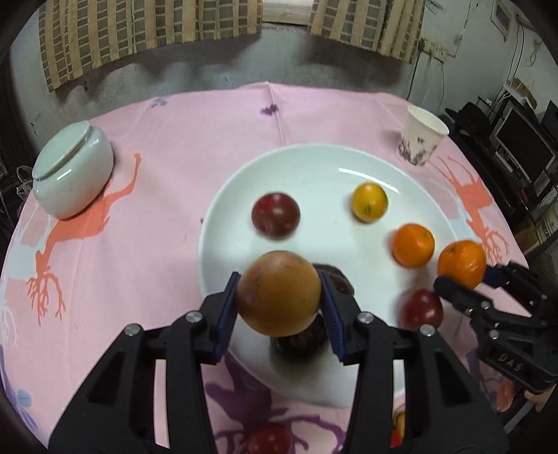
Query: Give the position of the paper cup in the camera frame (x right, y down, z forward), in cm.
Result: [19.8, -12.1, 22.6]
